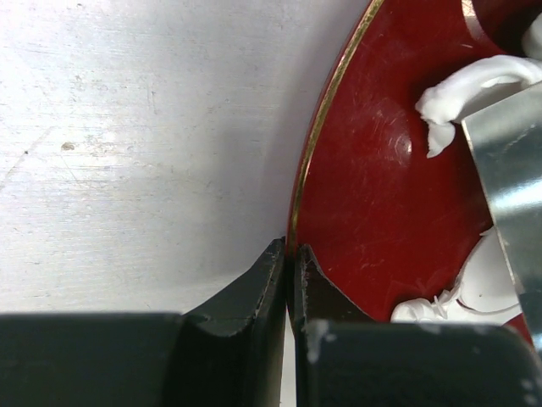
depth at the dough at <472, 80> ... 11.8 centimetres
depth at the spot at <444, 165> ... 14.3 centimetres
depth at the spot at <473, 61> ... 12.5 centimetres
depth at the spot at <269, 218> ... 14.7 centimetres
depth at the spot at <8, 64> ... 10.8 centimetres
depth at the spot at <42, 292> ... 14.3 centimetres
